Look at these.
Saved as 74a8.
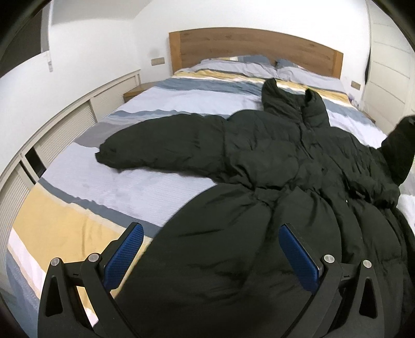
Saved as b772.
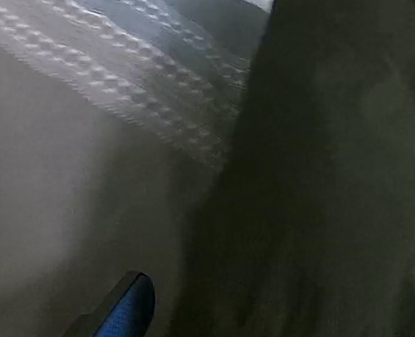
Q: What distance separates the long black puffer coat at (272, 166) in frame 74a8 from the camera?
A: I'd say 256 millimeters.
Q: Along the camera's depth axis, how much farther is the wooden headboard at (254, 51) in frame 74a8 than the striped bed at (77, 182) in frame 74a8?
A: 848 millimeters, approximately.
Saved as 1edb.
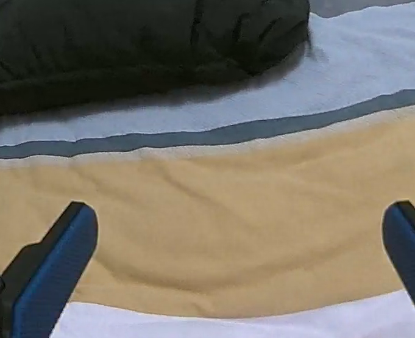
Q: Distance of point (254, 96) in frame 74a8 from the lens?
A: Close to 698 millimeters.
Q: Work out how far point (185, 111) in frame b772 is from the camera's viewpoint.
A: Depth: 176 millimeters.
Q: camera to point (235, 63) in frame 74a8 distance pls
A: About 1095 millimeters.
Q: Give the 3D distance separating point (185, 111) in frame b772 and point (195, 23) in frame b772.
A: Best guess: 53 millimeters.
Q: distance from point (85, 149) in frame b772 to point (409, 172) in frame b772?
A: Somewhere around 121 millimeters.
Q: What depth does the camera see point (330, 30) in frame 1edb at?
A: Around 438 millimeters.
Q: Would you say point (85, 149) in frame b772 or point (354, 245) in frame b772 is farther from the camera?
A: Point (85, 149) in frame b772 is the farther one.
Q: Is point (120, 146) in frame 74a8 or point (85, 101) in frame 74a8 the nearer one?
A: Pretty sure it's point (120, 146) in frame 74a8.
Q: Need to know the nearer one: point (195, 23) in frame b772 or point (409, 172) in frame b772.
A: Point (409, 172) in frame b772.
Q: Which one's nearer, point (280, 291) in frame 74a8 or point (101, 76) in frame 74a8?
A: Point (280, 291) in frame 74a8 is closest.
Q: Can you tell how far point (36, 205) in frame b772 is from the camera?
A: Somewhere near 136 millimeters.
